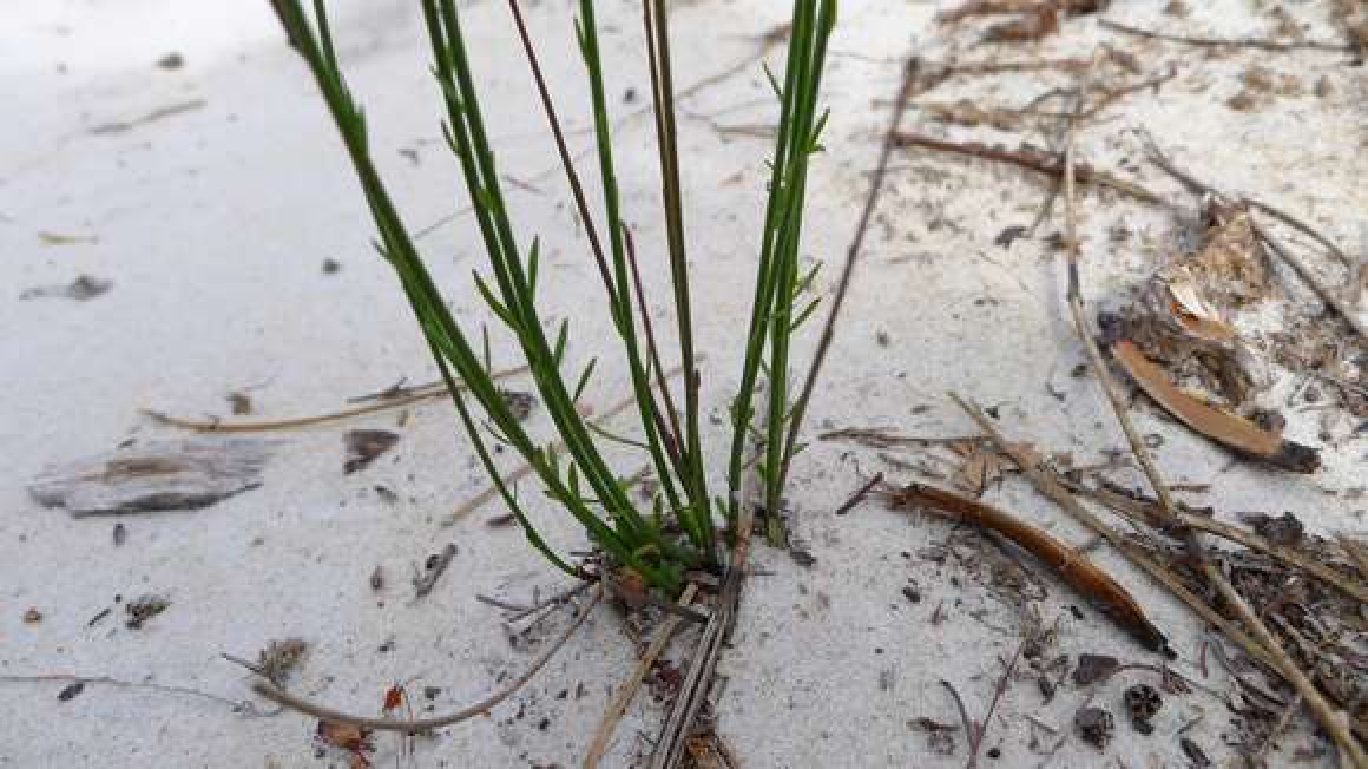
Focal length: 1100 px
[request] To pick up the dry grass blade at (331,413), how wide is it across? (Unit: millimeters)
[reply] 4 mm.
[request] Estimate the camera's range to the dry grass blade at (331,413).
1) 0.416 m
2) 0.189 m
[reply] 1
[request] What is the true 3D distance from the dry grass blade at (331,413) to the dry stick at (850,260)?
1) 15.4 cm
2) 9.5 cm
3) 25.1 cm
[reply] 3
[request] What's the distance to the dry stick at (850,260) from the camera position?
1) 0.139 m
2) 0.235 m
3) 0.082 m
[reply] 2
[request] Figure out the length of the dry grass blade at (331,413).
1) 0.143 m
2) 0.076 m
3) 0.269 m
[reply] 1
